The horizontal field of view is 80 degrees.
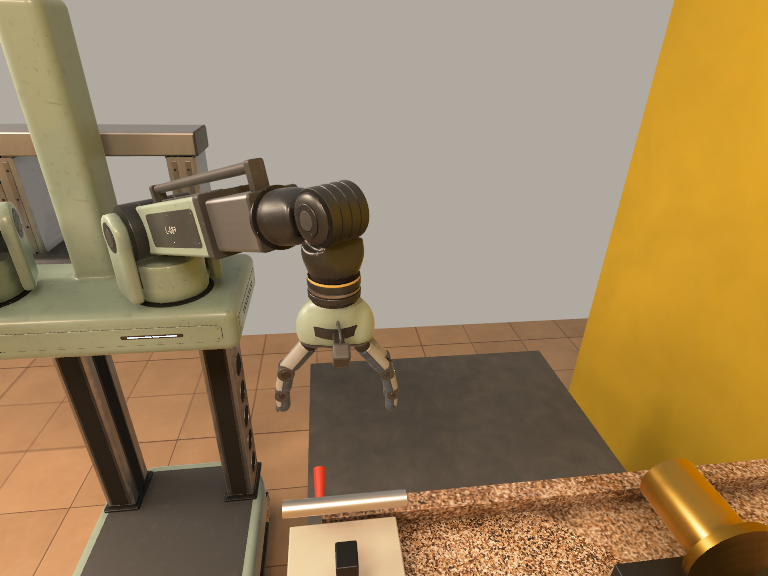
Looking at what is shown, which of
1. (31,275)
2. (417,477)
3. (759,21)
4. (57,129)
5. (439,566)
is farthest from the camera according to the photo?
(759,21)

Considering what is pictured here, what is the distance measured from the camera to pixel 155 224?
0.732m

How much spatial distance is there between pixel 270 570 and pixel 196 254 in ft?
4.242

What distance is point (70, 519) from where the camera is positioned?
1.643 metres

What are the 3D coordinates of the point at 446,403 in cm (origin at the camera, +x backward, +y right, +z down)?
(-126.3, 17.2, 31.9)

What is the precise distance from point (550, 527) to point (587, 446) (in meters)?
0.549

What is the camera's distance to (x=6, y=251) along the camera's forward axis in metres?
0.824

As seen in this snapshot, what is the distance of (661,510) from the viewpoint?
53.2 centimetres

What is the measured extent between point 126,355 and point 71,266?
1.744 m

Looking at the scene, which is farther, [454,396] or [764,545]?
[454,396]

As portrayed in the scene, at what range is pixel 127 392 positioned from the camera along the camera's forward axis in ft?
7.355

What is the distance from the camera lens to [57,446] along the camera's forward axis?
193.5cm

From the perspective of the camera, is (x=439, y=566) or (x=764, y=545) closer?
(x=764, y=545)

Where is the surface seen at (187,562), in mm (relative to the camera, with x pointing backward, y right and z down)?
(-1258, -540, 755)

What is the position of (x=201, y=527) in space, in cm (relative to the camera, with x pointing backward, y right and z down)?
(-135.0, -53.8, 70.6)

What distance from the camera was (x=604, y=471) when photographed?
1.070 m

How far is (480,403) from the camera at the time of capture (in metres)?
1.266

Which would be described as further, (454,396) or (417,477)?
(454,396)

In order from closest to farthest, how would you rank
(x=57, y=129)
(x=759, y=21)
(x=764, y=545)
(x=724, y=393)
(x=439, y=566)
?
(x=764, y=545) < (x=439, y=566) < (x=57, y=129) < (x=759, y=21) < (x=724, y=393)

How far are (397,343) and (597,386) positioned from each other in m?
1.090

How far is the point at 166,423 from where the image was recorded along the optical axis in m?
2.066

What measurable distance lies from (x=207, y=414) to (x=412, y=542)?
173.3 centimetres

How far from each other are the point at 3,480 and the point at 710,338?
2573 millimetres
